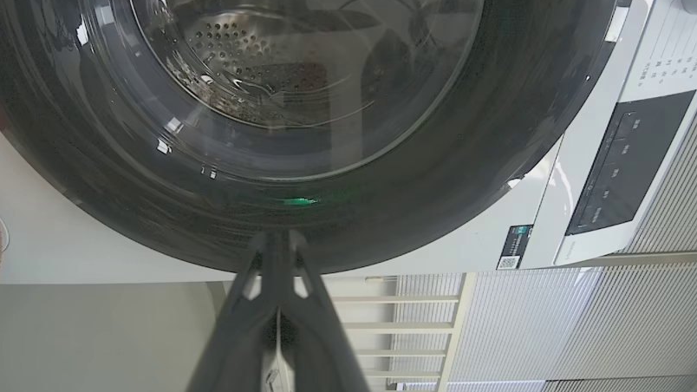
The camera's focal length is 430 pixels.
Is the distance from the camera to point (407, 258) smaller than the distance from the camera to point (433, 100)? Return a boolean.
false
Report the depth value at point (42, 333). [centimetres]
67.7 cm
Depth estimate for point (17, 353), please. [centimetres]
61.1 cm
